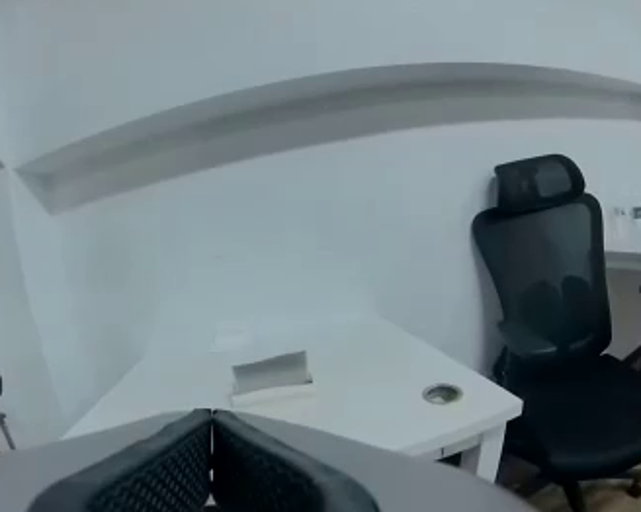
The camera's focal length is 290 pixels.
Can you tell how far the case at x=270, y=372 is from the camera?
1: 108 cm 2: 59 cm
Answer: 2: 59 cm
Pixel x=442, y=108 vs pixel x=135, y=96, which is nearer the lens?
1: pixel x=442, y=108 2: pixel x=135, y=96
Answer: 2: pixel x=135, y=96
Does pixel x=153, y=176 or pixel x=108, y=86 sit farther from the camera?
1: pixel x=108, y=86 2: pixel x=153, y=176
Answer: 2: pixel x=153, y=176
Looking at this photo, what's the depth of pixel x=249, y=59?
1: 124 cm 2: 23 cm 3: 41 cm 4: 71 cm
Answer: 4: 71 cm
How far does pixel x=415, y=313 sit from the case at x=270, y=372?
1: 249 cm 2: 122 cm 3: 60 cm
Answer: 3: 60 cm
what depth is pixel x=415, y=313 at
1: 102 cm 2: 63 cm 3: 24 cm 4: 39 cm
Answer: 1: 102 cm
